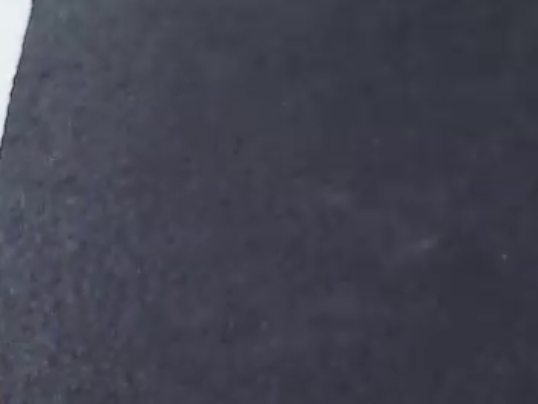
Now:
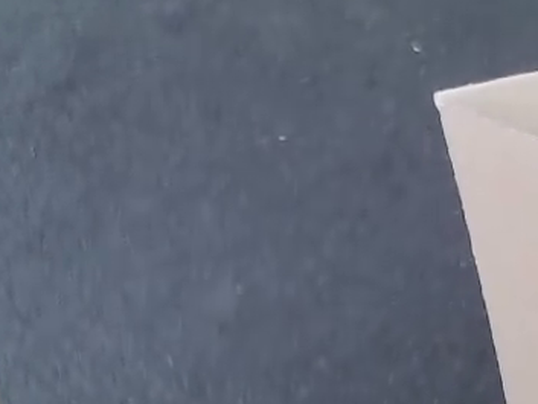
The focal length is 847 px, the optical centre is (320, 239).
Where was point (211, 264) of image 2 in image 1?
out of view
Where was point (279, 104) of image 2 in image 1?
out of view
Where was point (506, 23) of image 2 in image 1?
out of view
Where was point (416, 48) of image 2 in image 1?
out of view
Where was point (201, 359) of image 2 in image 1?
out of view
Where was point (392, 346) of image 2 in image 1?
out of view
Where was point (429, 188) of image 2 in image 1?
out of view
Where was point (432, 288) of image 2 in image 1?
out of view
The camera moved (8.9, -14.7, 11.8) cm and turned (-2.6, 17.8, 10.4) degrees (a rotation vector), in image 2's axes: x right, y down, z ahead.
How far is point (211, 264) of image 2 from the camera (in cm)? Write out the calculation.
Match in image 1: out of view, so can't triangulate
Estimated depth ≈ 31.5 cm
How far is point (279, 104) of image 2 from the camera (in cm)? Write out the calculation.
Match in image 1: out of view, so can't triangulate
Estimated depth ≈ 34.6 cm
